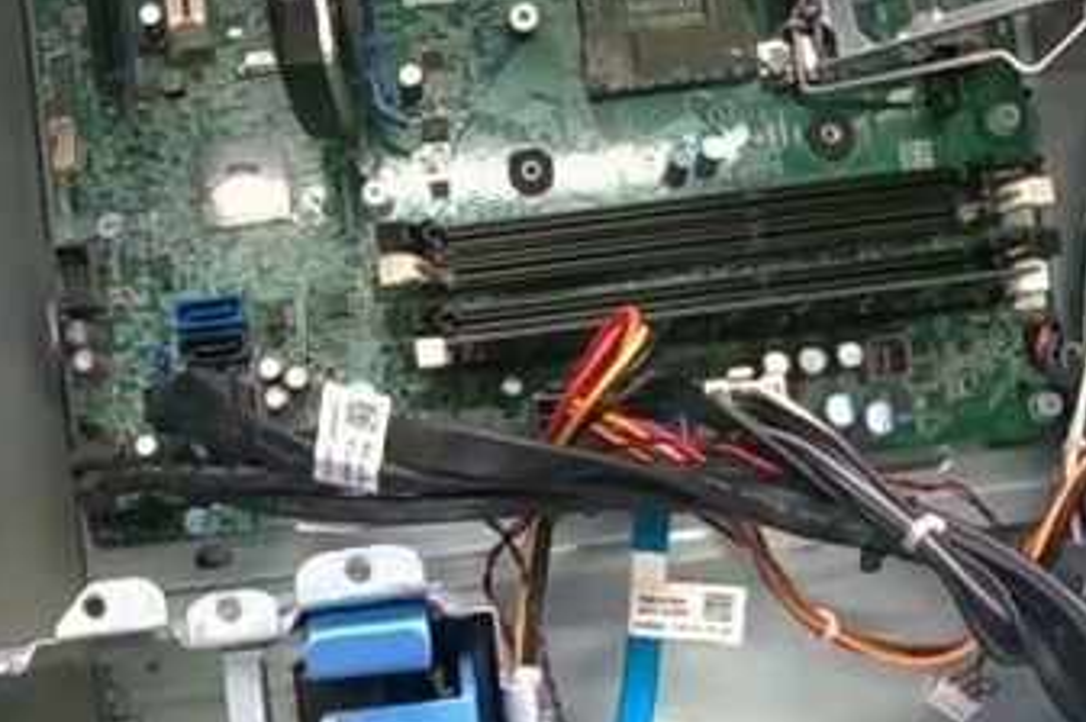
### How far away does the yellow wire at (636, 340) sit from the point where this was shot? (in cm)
25.1 cm

